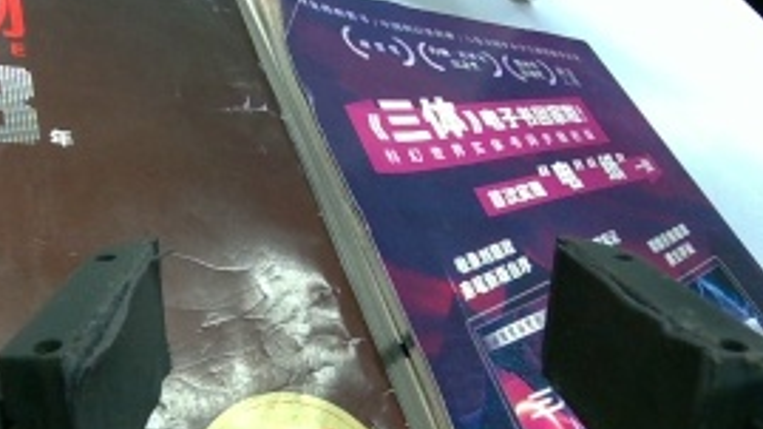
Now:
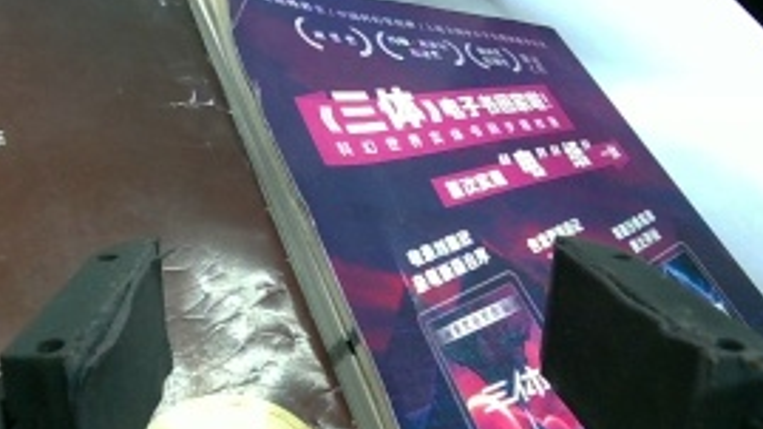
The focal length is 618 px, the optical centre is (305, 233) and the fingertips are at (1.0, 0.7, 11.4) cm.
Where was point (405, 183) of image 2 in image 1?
[450, 191]
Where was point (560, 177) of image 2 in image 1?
[597, 189]
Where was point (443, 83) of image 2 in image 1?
[483, 94]
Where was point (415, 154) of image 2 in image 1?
[459, 163]
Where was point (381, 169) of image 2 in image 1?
[427, 177]
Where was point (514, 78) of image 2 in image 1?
[550, 90]
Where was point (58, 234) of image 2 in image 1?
[124, 232]
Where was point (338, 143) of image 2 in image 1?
[387, 151]
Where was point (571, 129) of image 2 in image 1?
[606, 141]
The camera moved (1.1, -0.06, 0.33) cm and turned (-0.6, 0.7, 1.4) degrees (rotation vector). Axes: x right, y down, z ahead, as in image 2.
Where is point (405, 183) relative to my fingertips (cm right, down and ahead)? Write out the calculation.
In image 1: (450, 191)
Lens distortion: small
With the camera's turn undone = (450, 191) rotated by (0.6, -0.7, -1.4) degrees = (441, 181)
Shift in x = 441 - 405 = 36 px
Pixels from centre = 441 - 305 = 136 px
Depth = (focal length * move right - pixels from centre * move ahead) / shift = (618 * 1.1 - 136 * 0.33) / 36 = (679.8 - 44.88) / 36 = 634.92 / 36 = 17.6 cm
Right of the camera = (x - centre x) * depth / focal length = (405 - 305) * 17.6 / 618 = 2.8 cm
Down from the camera = (y - centre y) * depth / focal length = (183 - 233) * 17.6 / 618 = -1.4 cm
Offset = (right, down, depth) - fingertips = (2.8, -1.4, 17.6) - (1.0, 0.7, 11.4) = (1.8, -2.1, 6.2) cm
Between the fingers? no
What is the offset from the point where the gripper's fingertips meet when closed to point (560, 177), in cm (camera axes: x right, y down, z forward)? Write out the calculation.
In image 1: (597, 189)
Lens distortion: small
With the camera's turn undone = (597, 189) rotated by (0.6, -0.7, -1.4) degrees = (587, 176)
Shift in x = 587 - 560 = 27 px
Pixels from centre = 587 - 305 = 282 px
Depth = (focal length * move right - pixels from centre * move ahead) / shift = (618 * 1.1 - 282 * 0.33) / 27 = (679.8 - 93.06) / 27 = 586.74 / 27 = 21.7 cm
Right of the camera = (x - centre x) * depth / focal length = (560 - 305) * 21.7 / 618 = 9.0 cm
Down from the camera = (y - centre y) * depth / focal length = (177 - 233) * 21.7 / 618 = -2.0 cm
Offset = (right, down, depth) - fingertips = (9.0, -2.0, 21.7) - (1.0, 0.7, 11.4) = (8.0, -2.7, 10.3) cm
Between the fingers? no
